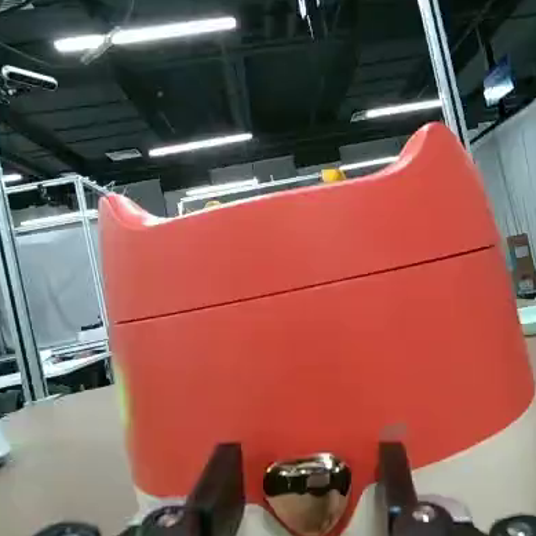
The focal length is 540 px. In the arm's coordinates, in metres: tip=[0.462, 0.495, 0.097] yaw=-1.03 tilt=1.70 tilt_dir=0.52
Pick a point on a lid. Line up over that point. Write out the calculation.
Lid: at (292, 232)
Going straight down, the gripper lands at: (312, 463)
Offset right in the image ≈ 0.008 m (measured in the arm's xy plane; from this camera angle, the point appears left of the landing spot)
Offset up in the image ≈ 0.001 m
Image right, in the arm's axes = (cos(yaw), sin(yaw)) = (cos(-1.03), sin(-1.03)) = (0.515, -0.857)
Image up, in the arm's axes = (-sin(yaw), cos(yaw)) = (0.857, 0.515)
Move = offset right · image right + offset up · image up = 0.008 · (0.515, -0.857) + 0.001 · (0.857, 0.515) = (0.005, -0.006) m
Target = tip + move = (0.462, 0.495) + (0.005, -0.006) = (0.467, 0.489) m
Length of the move = √(0.005² + (-0.006)²) = 0.008 m
Already lined up (within 0.02 m)? 0.008 < 0.02, so yes
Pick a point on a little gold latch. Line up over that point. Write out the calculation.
Little gold latch: at (309, 485)
Going straight down, the gripper lands at: (312, 463)
Offset right in the image ≈ -0.001 m
Offset up in the image ≈ -0.005 m
Image right, in the arm's axes = (cos(yaw), sin(yaw)) = (cos(-1.03), sin(-1.03)) = (0.515, -0.857)
Image up, in the arm's axes = (-sin(yaw), cos(yaw)) = (0.857, 0.515)
Move = offset right · image right + offset up · image up = -0.001 · (0.515, -0.857) + (-0.005) · (0.857, 0.515) = (-0.005, -0.002) m
Target = tip + move = (0.462, 0.495) + (-0.005, -0.002) = (0.457, 0.493) m
Length of the move = √((-0.005)² + (-0.002)²) = 0.005 m
Already lined up (within 0.02 m)? 0.005 < 0.02, so yes
